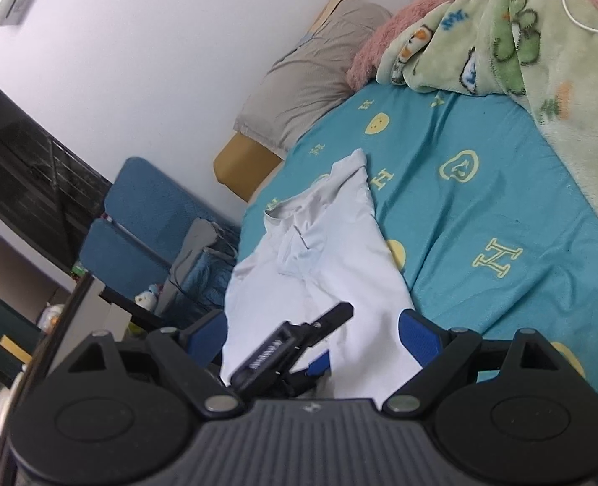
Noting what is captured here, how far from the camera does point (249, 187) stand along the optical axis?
1184 millimetres

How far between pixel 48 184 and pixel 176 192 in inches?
36.02

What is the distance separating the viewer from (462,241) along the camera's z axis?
0.318m

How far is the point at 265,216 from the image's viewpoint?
696mm

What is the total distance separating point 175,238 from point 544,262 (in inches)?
57.24

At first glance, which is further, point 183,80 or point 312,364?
point 183,80

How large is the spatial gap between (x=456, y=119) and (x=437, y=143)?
0.188 feet

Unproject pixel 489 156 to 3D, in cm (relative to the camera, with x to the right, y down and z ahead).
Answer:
(26.1, -11.9, 36.0)

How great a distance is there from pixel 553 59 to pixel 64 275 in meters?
2.392

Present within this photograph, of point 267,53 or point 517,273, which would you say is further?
point 267,53

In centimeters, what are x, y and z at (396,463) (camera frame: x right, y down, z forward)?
(1.6, 3.7, 4.1)

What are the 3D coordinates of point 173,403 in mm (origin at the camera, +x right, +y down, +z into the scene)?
(-27, 34, 56)

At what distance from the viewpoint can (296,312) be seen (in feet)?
1.526

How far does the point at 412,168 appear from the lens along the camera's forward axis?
464mm

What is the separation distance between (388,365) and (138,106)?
1343 millimetres

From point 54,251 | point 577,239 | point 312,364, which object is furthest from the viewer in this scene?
point 54,251

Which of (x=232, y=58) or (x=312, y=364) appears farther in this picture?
(x=232, y=58)

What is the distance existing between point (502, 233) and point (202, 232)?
1.164 m

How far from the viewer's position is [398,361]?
268 millimetres

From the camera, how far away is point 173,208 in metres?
1.355

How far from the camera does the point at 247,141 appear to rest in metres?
1.109

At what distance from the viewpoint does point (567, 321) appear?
0.581 ft

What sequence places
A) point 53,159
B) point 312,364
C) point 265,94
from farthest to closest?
point 53,159 > point 265,94 > point 312,364
